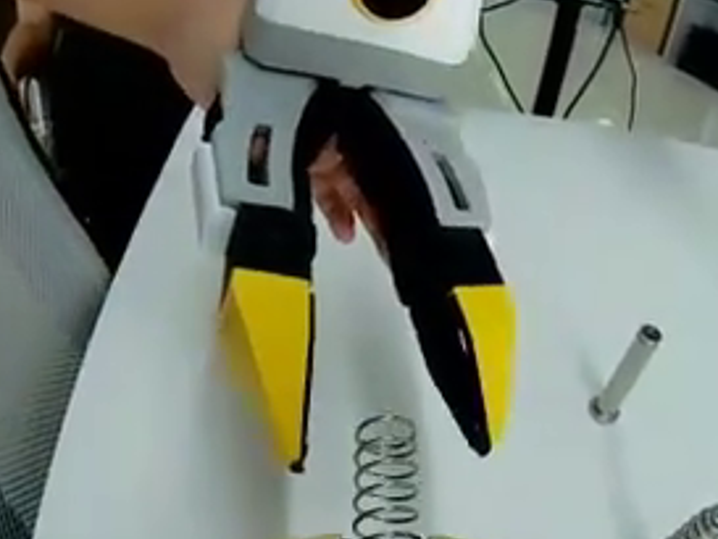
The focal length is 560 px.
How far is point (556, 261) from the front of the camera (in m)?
0.386

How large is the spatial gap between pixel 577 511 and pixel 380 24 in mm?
214

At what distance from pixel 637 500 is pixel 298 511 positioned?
15.9 cm

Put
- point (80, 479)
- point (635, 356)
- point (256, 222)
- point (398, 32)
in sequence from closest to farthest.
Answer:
point (256, 222)
point (398, 32)
point (80, 479)
point (635, 356)

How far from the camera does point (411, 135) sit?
184 mm

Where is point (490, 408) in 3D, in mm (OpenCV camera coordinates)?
(35, 36, 140)

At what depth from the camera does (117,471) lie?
212 mm

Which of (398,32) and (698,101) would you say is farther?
(698,101)

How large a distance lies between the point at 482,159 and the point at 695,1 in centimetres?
491.7

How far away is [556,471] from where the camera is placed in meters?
0.237

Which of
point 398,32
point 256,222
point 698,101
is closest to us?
point 256,222

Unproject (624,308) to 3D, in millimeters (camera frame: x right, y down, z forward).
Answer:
(181, 24, 350)

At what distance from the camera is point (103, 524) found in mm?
191

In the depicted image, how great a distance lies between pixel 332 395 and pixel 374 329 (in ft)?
0.179

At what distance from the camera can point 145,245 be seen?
348mm

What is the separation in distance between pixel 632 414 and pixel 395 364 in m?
0.134

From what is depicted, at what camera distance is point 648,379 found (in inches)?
11.62

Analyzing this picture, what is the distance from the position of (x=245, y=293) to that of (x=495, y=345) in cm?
6.9

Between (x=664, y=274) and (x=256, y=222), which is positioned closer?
(x=256, y=222)

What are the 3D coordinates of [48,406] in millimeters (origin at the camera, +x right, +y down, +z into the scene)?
(-159, 67, 248)

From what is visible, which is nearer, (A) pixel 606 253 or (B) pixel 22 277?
(B) pixel 22 277

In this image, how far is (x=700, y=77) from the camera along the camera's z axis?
13.614 ft

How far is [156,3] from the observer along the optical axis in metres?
0.234
